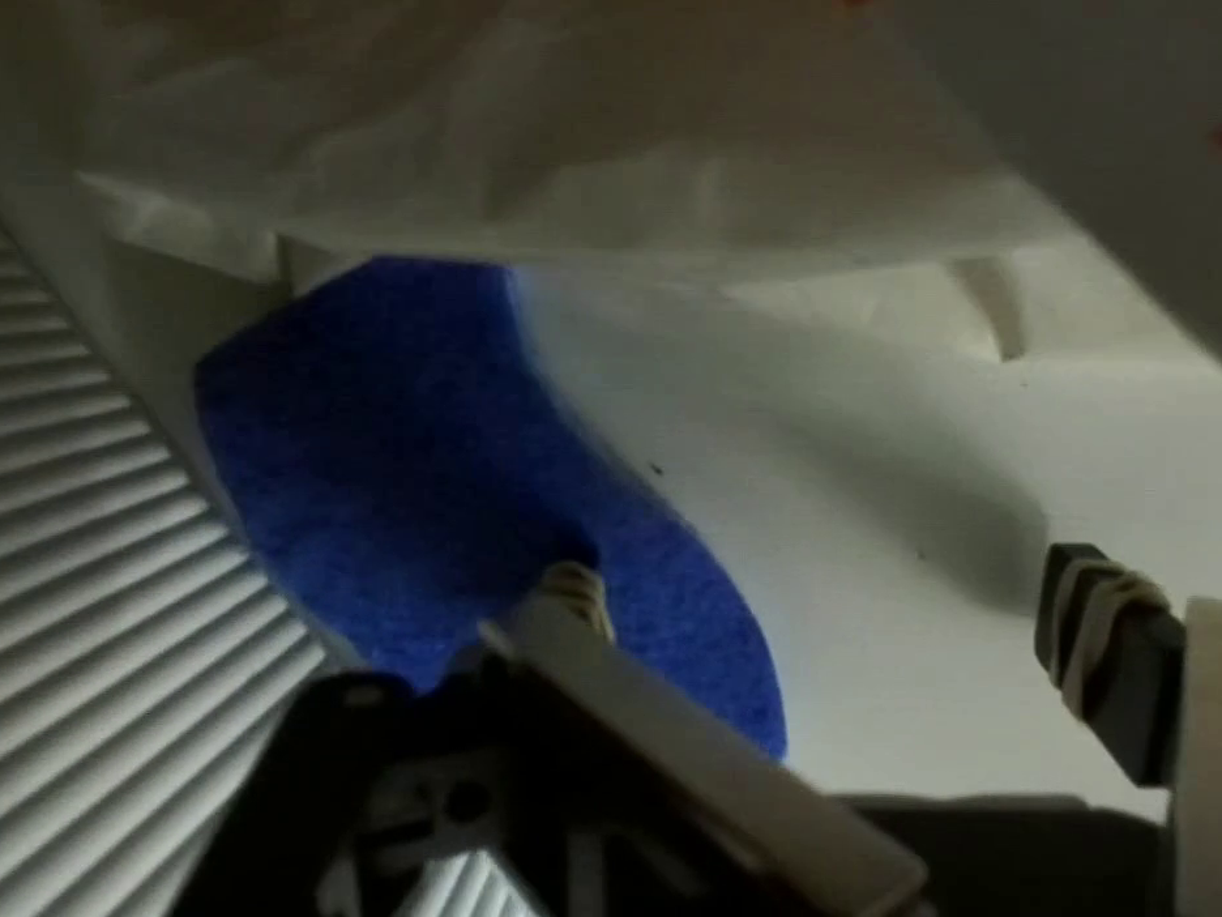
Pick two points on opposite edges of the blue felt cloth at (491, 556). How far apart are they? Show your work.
Physical size ≈ 5.7 cm
Opposite edges: (359, 652), (613, 469)
Apparent size = √((613 − 359)² + (652 − 469)²) = 313 px
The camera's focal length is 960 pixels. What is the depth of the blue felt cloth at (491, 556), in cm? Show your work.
Depth = focal length × physical size ÷ apparent size = 960 × 5.7 ÷ 313 = 17.5 cm
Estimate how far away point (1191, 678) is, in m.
0.109
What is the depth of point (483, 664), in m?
0.117
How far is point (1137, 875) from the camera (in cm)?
8.5
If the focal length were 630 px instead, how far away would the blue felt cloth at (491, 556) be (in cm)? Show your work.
Depth = focal length × physical size ÷ apparent size = 630 × 5.7 ÷ 313 = 11.5 cm
